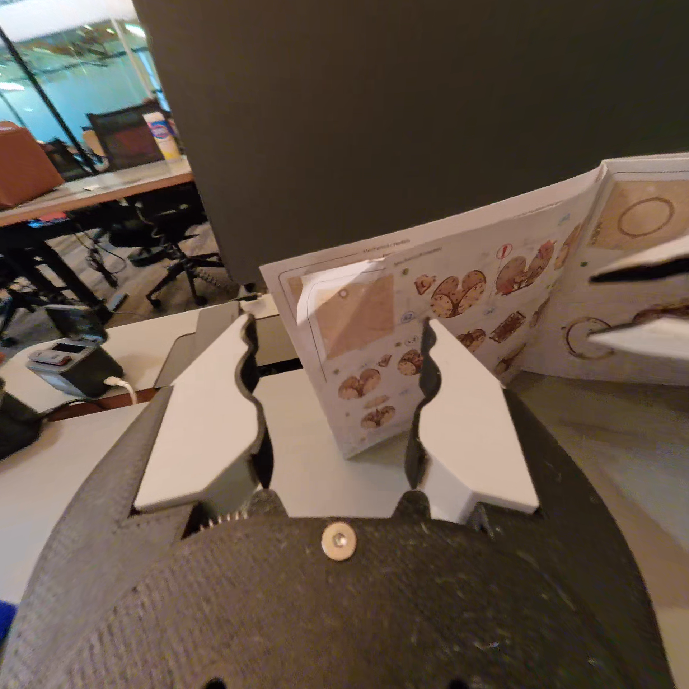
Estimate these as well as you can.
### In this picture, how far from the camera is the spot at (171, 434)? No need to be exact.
3in

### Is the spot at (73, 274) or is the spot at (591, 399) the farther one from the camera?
The spot at (73, 274)

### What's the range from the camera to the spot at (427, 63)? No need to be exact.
6in

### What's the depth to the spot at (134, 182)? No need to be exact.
51in

